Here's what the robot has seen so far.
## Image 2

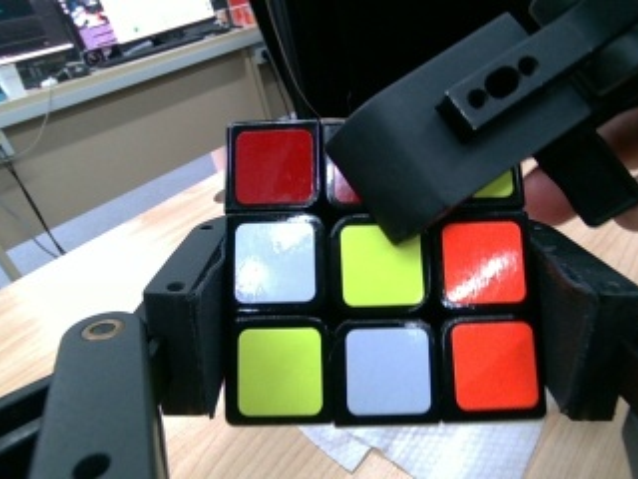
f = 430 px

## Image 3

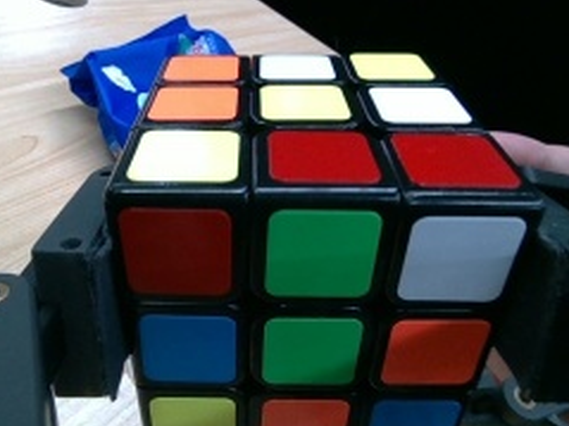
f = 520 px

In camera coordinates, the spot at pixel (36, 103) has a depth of 1.0 feet.
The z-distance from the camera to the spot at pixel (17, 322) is 0.2 feet.
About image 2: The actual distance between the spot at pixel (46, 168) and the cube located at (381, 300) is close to 5.3 feet.
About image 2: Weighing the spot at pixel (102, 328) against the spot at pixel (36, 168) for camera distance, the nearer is the spot at pixel (102, 328).
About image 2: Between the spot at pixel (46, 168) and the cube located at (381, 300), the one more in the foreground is the cube located at (381, 300).
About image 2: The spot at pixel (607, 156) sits 0.4 feet from the camera.
